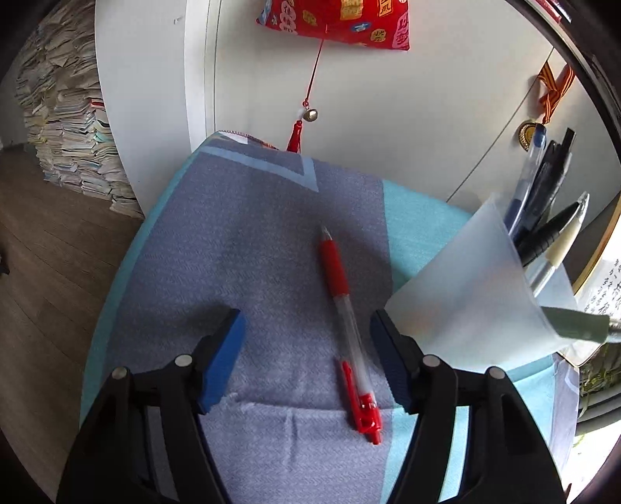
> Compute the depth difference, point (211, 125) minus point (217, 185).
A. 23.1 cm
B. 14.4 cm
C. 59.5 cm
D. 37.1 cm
A.
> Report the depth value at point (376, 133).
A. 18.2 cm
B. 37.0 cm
B.
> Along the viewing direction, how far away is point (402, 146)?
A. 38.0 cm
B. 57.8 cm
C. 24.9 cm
A.
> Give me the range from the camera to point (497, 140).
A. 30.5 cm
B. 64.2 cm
A.
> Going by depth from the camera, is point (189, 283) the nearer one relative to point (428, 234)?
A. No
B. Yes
B.
